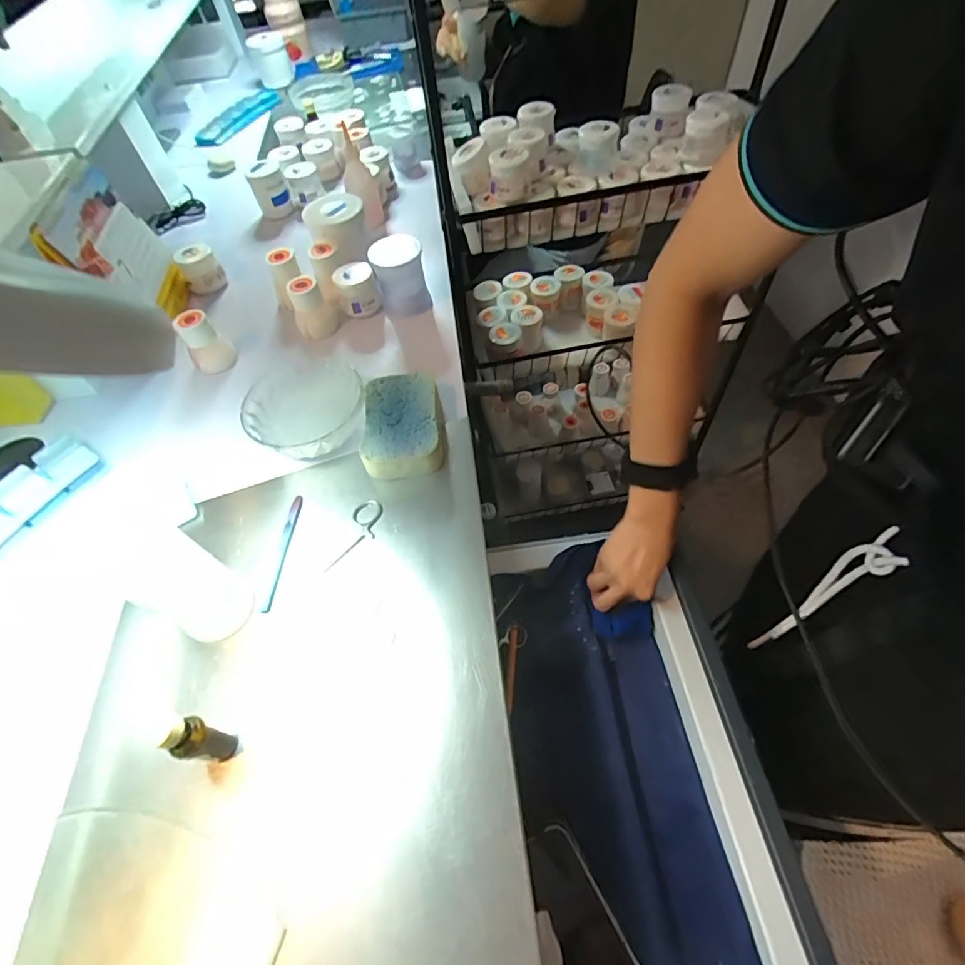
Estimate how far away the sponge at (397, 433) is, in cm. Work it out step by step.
Edge pixels: (401, 374), (401, 479)
True span ~ 10.8 cm
Span in the image = 479 - 374 = 105 px
Focal length ~ 500 px
Distance from the camera = focal length * true span / span in the image = 500 * 10.8 / 105 = 51.4 cm
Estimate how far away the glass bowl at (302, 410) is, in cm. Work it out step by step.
Edge pixels: (240, 409), (362, 409)
True span ~ 12.9 cm
Span in the image = 362 - 240 = 122 px
Distance from the camera = focal length * true span / span in the image = 500 * 12.9 / 122 = 52.9 cm
